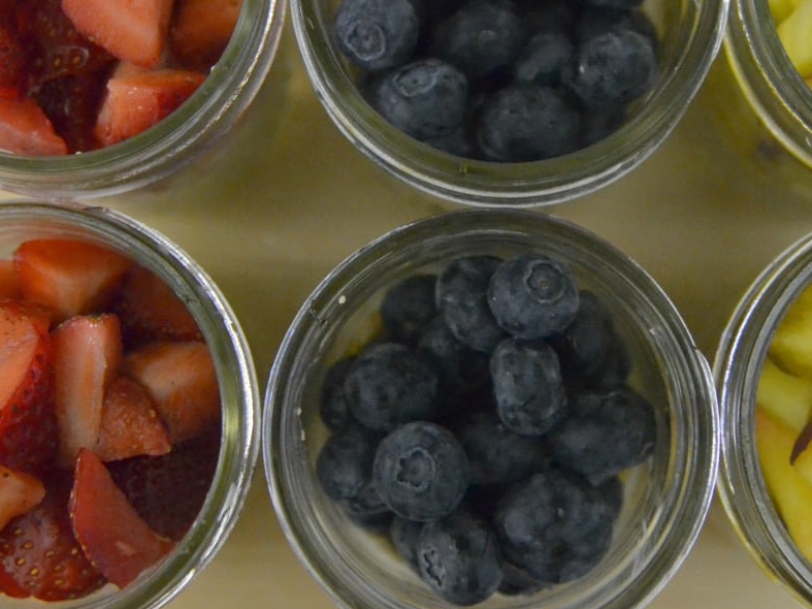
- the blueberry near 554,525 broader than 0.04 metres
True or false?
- False.
